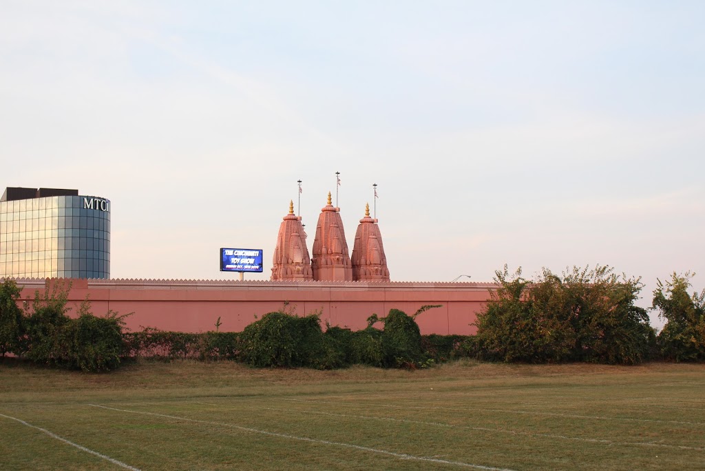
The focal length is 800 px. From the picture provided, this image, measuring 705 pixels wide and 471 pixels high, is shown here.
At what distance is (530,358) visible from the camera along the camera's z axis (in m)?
38.8

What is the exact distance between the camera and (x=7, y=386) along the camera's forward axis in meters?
27.7

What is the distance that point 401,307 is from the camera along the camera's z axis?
44.1 metres

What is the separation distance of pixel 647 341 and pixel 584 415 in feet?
87.4

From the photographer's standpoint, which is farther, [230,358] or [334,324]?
[334,324]

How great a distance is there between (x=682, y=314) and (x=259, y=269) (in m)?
31.9

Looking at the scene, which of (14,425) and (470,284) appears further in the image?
(470,284)

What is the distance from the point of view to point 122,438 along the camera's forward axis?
45.5ft

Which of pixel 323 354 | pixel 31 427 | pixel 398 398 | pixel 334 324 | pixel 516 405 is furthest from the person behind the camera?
pixel 334 324

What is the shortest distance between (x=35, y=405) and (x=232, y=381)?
9.36 meters

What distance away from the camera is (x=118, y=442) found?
1346 centimetres

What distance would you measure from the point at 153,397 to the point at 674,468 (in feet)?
61.7

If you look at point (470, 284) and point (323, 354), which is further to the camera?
point (470, 284)

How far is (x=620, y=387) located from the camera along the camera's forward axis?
27906mm

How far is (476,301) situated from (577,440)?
32567 millimetres

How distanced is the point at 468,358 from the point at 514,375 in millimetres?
3543

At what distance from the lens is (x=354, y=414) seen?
1753 cm

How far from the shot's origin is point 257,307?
136ft

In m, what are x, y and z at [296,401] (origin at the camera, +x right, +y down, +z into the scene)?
(-1.58, 4.68, 22.56)

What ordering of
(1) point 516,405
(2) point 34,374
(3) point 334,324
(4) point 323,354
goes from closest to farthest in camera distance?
(1) point 516,405 < (2) point 34,374 < (4) point 323,354 < (3) point 334,324

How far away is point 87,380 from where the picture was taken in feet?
96.1

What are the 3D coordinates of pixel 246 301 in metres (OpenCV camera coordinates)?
(-5.45, 3.37, 41.22)

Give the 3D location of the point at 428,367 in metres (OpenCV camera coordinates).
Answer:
(3.47, 6.00, 36.47)
